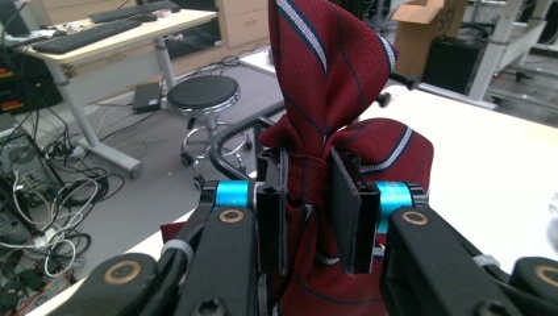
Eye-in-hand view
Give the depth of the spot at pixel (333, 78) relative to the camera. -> about 0.099 m
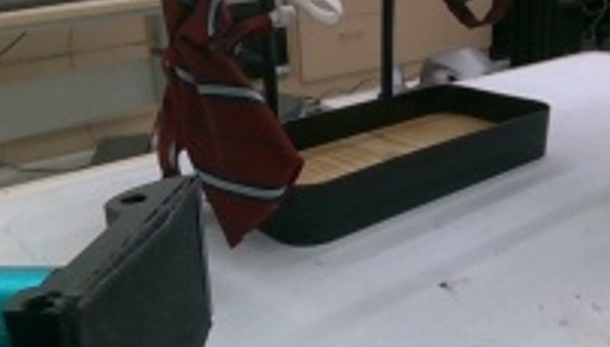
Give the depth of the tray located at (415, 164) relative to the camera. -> about 0.328 m
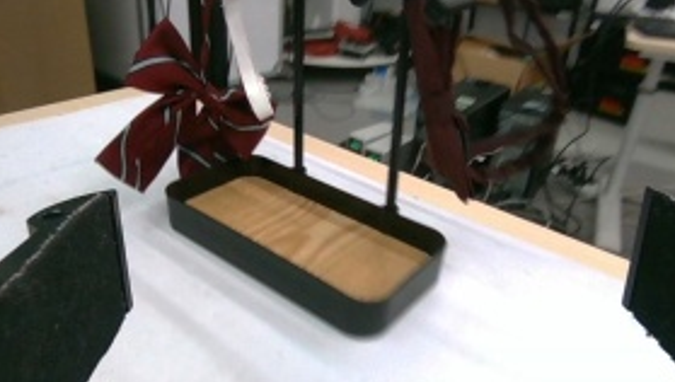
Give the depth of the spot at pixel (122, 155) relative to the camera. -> about 0.378 m
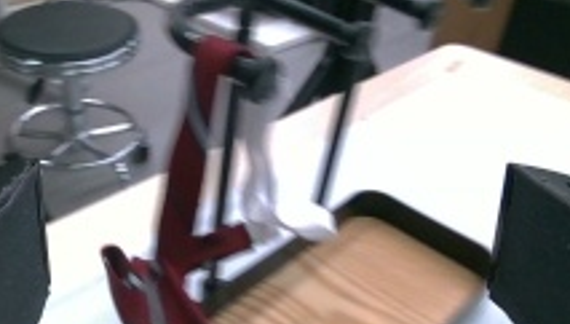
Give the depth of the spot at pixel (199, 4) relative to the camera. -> about 0.193 m
